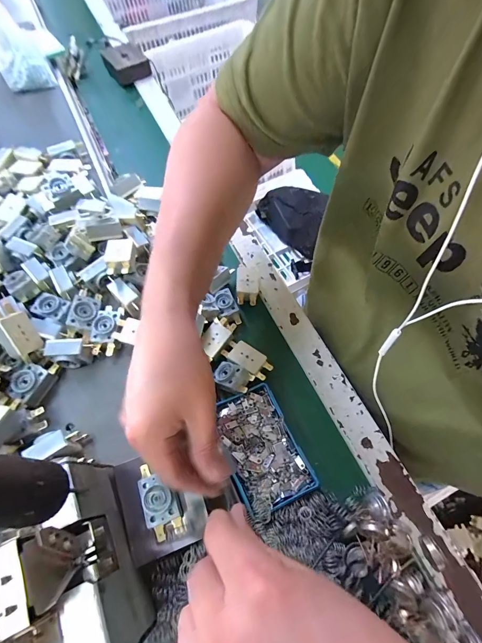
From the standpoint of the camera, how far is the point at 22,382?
0.30m

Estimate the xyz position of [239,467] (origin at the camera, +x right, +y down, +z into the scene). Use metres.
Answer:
(-0.001, 0.146, 0.277)

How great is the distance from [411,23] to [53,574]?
0.38m

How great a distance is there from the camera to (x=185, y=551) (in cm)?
22.1

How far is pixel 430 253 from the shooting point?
23.7 cm

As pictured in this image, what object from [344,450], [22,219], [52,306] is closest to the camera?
[344,450]

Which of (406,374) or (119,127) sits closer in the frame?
(406,374)

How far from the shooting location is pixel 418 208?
0.23m

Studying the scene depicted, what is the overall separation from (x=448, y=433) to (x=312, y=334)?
173 millimetres

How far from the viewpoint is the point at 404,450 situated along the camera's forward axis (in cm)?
33.3

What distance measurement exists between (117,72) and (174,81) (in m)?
0.55

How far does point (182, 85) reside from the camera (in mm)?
1107

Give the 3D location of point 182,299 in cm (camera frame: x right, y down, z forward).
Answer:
(-3.9, -1.1, 21.1)

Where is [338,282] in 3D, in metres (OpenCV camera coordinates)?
(0.115, -0.039, 0.359)

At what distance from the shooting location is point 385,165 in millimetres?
255

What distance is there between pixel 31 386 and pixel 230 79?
325mm

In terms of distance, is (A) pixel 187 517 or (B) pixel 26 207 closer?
(A) pixel 187 517

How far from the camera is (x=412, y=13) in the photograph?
0.18 meters

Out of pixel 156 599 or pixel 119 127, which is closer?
pixel 156 599

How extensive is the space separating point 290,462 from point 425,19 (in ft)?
1.05

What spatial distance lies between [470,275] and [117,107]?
61.1 cm

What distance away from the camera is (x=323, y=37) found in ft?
0.73

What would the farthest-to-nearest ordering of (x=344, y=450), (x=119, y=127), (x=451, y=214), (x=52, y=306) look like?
1. (x=119, y=127)
2. (x=52, y=306)
3. (x=344, y=450)
4. (x=451, y=214)
